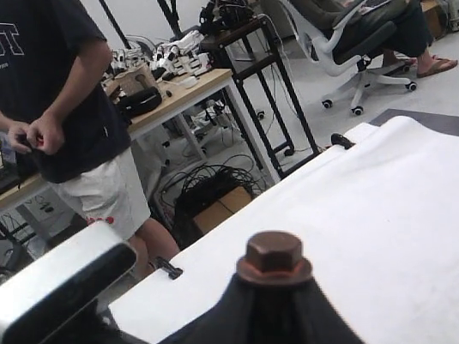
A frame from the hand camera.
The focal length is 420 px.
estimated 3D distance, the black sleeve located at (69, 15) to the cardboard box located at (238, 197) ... 115.5 centimetres
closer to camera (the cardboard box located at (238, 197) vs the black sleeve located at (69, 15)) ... the black sleeve
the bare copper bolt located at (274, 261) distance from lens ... 11.0 centimetres
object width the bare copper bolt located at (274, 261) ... 1.8 centimetres
